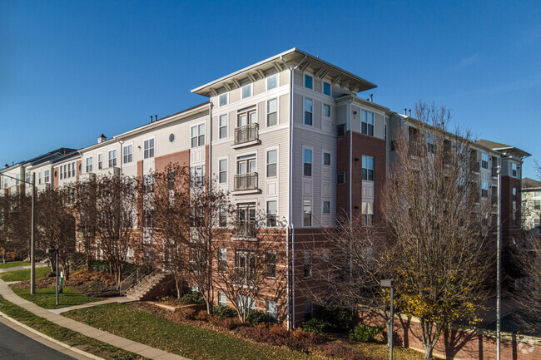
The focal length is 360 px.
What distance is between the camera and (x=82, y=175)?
44.8 metres

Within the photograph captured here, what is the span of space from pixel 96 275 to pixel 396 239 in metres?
27.6

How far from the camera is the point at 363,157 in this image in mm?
26344

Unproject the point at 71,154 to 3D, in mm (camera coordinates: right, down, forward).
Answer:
(-30552, -3971, 54656)

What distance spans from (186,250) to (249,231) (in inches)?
177

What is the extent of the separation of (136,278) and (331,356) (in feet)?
59.5

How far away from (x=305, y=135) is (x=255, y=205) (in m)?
5.87

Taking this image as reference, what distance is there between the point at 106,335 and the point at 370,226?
17734 millimetres

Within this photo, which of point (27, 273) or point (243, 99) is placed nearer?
point (243, 99)

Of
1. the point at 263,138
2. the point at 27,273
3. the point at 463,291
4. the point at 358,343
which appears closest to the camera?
the point at 463,291

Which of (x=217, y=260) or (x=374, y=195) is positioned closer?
(x=217, y=260)

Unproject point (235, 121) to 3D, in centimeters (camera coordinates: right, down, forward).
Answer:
(-264, -435, 2648)

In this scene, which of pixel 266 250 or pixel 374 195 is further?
pixel 374 195

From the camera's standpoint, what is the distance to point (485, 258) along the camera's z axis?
2312 cm

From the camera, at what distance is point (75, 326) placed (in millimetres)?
19281

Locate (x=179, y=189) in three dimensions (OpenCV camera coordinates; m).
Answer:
(-6.88, 0.69, 26.80)

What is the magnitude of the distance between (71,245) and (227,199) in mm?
20336

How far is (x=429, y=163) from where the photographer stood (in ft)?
60.2

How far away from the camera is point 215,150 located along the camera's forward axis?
90.6 feet

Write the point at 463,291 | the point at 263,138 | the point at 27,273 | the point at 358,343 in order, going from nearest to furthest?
the point at 463,291 → the point at 358,343 → the point at 263,138 → the point at 27,273

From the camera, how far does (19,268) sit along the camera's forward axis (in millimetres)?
42688

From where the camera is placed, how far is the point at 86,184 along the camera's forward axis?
115 feet

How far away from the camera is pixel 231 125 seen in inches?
1051
